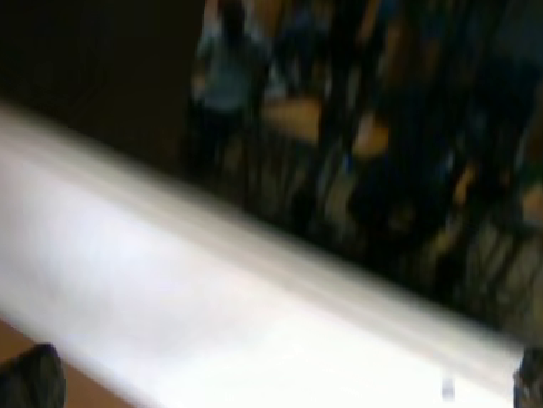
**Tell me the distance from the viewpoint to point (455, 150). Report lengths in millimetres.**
561 mm or so.

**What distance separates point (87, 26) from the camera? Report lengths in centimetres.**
It's about 79.2 cm away.

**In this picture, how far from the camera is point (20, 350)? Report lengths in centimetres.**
85.7 cm from the camera.

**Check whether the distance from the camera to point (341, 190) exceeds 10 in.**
Yes.

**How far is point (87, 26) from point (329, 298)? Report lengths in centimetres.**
It comes to 60.4 cm.

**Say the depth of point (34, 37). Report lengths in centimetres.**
About 85.3 cm from the camera.

